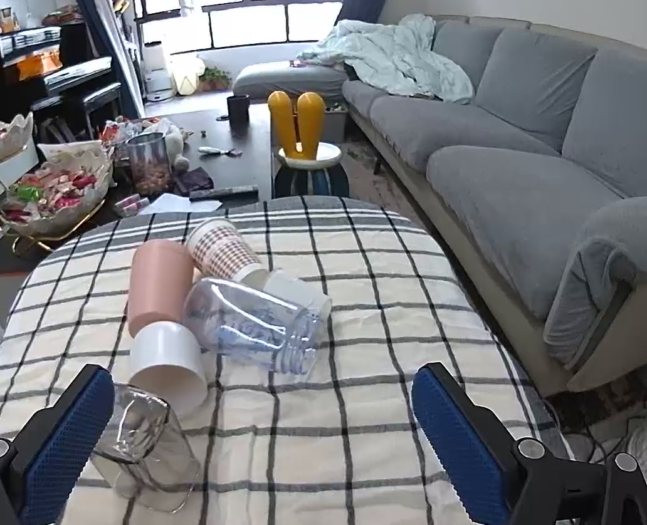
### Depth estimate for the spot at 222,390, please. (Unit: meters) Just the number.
0.3

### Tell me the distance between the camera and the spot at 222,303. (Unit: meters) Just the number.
0.3

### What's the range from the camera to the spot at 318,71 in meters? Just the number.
2.4

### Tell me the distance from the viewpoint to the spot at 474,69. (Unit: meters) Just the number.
1.8

